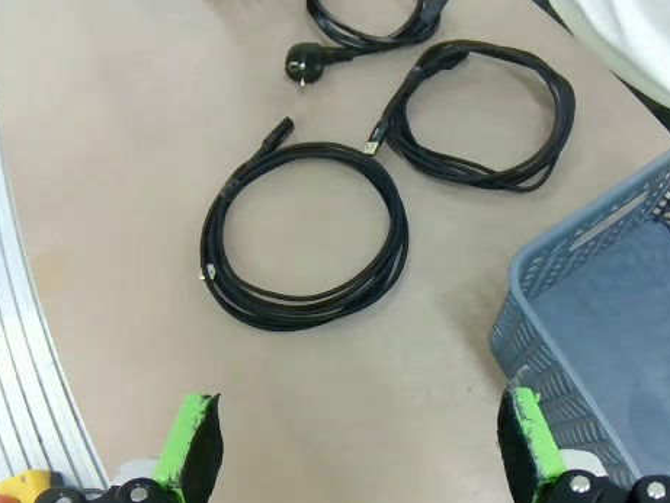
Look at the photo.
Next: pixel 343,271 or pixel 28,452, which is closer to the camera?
pixel 343,271

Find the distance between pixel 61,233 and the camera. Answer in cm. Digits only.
45.3

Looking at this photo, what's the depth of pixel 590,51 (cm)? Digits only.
48.5

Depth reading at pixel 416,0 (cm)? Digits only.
53.7

